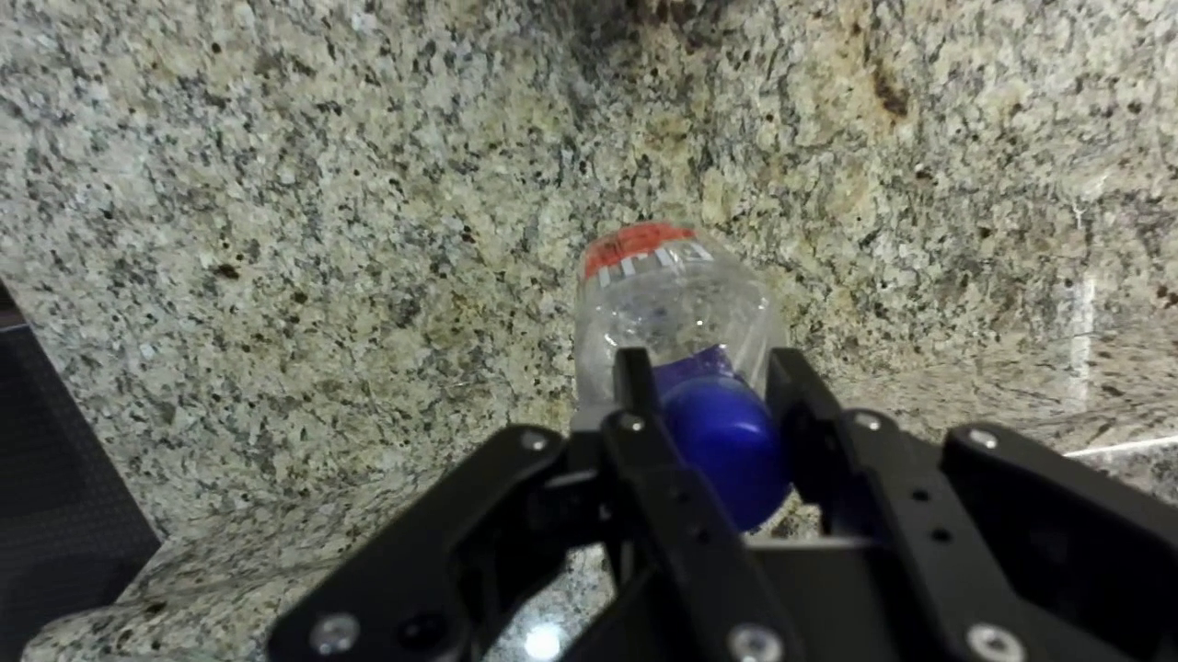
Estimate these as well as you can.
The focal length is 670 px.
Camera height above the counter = 375 mm.
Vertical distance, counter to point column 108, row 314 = 0 mm.
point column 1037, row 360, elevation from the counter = 19 mm.
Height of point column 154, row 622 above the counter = 107 mm.
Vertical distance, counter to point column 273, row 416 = 0 mm.
